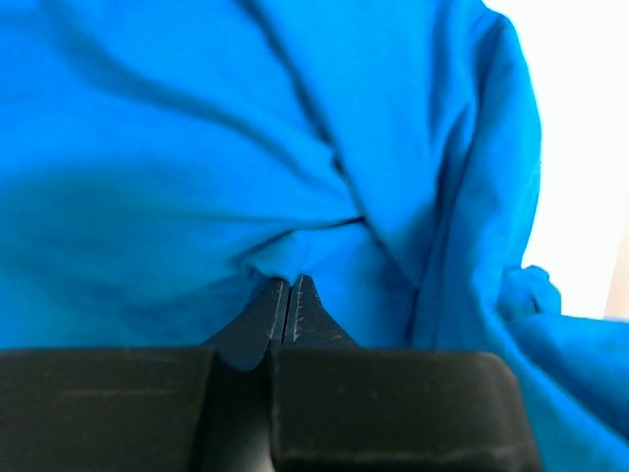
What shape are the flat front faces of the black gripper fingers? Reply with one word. Rectangular
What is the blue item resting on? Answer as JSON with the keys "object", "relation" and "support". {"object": "blue fabric", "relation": "on", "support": "white surface"}
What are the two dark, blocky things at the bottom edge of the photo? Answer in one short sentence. They are the fingers of the gripper.
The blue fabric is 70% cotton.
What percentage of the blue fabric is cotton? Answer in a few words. 70% cotton
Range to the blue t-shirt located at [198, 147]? about 12.5 centimetres
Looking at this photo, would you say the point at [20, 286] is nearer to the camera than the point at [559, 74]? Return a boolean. true
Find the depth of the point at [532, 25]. about 21.5 centimetres
